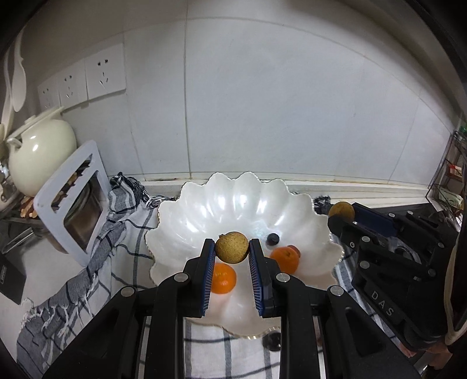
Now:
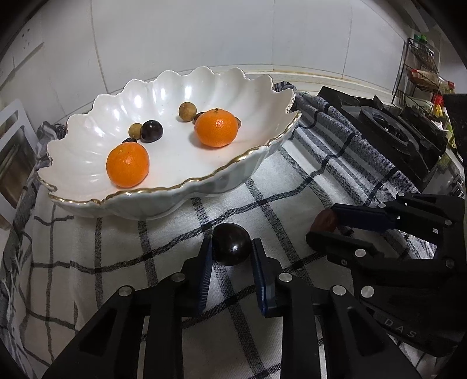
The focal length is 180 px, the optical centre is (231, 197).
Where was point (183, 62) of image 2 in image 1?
[263, 164]
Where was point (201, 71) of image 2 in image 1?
[278, 185]
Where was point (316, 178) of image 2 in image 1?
hidden
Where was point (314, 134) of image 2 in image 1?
[345, 265]
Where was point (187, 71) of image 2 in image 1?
[265, 173]
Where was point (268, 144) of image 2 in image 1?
hidden
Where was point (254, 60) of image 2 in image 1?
[320, 171]
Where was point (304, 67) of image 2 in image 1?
[358, 177]
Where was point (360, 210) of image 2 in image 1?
moved
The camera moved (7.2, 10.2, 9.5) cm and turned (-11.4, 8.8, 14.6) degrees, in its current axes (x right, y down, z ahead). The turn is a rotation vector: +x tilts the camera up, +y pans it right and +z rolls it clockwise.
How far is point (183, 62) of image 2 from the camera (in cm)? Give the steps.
Match in image 1: (263, 164)
Lens distortion: too large to triangulate
Estimated depth ≈ 25.0 cm
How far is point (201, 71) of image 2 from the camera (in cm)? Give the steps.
Match in image 1: (278, 185)
Lens distortion: too large to triangulate
Estimated depth ≈ 24.1 cm
